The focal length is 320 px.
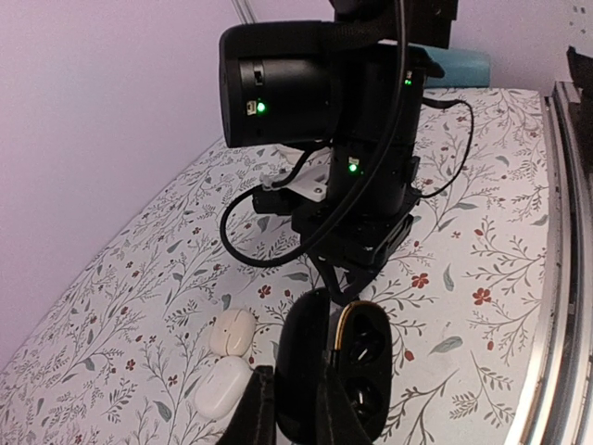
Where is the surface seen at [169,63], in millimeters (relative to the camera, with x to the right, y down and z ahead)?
(-288, -357, 631)

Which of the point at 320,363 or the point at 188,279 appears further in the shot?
the point at 188,279

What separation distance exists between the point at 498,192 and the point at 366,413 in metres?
0.333

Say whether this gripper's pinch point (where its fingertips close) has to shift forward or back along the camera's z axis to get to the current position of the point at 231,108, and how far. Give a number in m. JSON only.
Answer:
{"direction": "forward", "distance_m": 0.048}

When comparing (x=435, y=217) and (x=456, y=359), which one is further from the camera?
(x=435, y=217)

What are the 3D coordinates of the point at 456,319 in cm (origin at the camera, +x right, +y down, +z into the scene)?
(14.1, 8.7, 24.0)

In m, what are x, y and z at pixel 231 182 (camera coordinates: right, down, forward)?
(-0.116, -0.067, 0.573)

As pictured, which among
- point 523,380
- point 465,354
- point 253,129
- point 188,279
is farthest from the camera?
point 188,279

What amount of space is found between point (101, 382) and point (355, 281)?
0.348m

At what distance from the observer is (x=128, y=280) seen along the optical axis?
0.462 metres

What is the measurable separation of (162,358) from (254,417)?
0.315 meters

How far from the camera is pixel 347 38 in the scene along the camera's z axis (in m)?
0.142

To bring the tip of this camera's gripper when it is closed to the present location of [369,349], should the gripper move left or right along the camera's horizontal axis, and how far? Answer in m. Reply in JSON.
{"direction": "right", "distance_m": 0.027}

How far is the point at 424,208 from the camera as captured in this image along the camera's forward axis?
0.352m

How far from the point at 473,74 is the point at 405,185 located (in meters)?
0.490

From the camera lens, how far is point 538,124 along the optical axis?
380 millimetres

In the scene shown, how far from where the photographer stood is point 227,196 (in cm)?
53.8

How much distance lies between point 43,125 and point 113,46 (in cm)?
21.9

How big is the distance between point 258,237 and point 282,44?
0.306 meters

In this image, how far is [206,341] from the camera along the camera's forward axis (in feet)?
1.051

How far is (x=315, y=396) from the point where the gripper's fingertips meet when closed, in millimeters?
21

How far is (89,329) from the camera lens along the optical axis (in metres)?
0.404

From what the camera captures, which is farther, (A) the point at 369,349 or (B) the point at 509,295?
(B) the point at 509,295

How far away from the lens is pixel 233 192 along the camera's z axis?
0.540m

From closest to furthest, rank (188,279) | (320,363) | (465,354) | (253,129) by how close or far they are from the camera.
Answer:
(320,363), (253,129), (465,354), (188,279)

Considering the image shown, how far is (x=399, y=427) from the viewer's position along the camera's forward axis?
0.193 meters

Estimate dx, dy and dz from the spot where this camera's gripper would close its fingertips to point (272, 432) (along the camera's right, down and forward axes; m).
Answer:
(-0.005, -0.003, -0.032)
